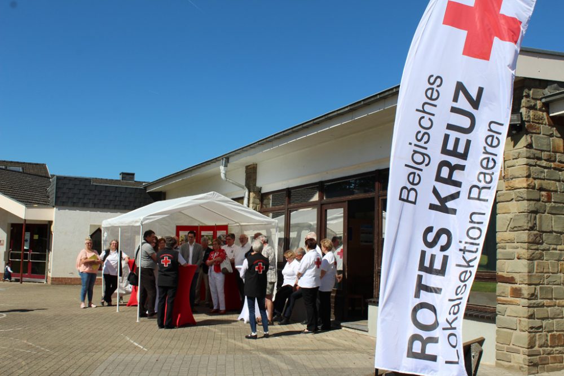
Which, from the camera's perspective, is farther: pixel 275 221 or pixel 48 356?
pixel 275 221

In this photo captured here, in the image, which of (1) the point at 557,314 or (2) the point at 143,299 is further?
(2) the point at 143,299

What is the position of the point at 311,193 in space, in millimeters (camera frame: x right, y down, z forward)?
(644, 125, 12055)

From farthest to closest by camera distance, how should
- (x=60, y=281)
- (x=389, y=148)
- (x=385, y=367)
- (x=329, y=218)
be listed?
(x=60, y=281) > (x=329, y=218) > (x=389, y=148) > (x=385, y=367)

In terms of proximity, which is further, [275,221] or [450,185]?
[275,221]

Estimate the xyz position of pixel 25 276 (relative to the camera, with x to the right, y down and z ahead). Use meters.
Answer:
(-9.66, 3.33, 20.45)

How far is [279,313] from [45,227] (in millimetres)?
13002

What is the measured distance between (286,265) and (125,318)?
3.48 m

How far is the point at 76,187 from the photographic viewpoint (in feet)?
65.3

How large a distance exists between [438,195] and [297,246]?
9028 millimetres

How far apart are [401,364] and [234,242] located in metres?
9.29

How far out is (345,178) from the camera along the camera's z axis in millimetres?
10922

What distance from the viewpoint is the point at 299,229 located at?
1245 centimetres

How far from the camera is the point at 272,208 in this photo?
537 inches

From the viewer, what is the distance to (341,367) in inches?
273

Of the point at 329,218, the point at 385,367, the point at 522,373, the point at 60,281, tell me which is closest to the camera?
the point at 385,367

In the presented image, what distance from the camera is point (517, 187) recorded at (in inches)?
270

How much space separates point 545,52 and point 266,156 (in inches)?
298

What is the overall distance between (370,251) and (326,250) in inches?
65.8

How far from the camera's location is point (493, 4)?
3.80m

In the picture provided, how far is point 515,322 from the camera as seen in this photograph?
6660mm

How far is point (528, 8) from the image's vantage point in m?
3.87

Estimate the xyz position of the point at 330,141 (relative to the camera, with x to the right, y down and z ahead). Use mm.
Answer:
(1022, -969, 11391)
